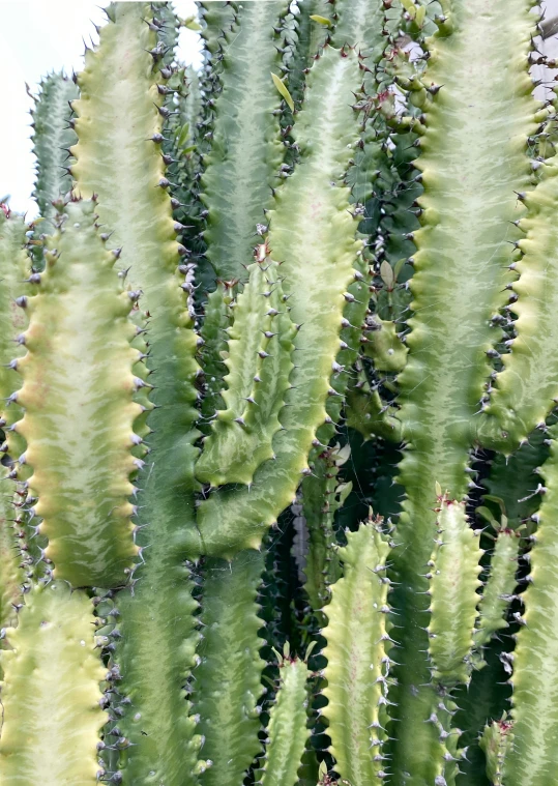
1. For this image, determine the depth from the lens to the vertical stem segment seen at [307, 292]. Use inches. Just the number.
28.2
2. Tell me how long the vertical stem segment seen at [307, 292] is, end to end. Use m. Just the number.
0.370
